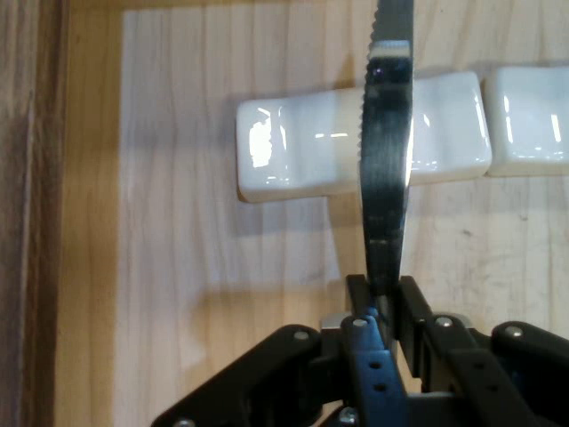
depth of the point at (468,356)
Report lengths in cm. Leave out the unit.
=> 11.4
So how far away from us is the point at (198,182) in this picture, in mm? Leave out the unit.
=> 272
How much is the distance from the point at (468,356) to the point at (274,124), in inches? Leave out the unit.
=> 6.2
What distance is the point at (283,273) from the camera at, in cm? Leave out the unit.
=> 26.2
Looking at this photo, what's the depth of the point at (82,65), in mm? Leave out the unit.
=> 287
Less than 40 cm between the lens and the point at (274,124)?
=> yes
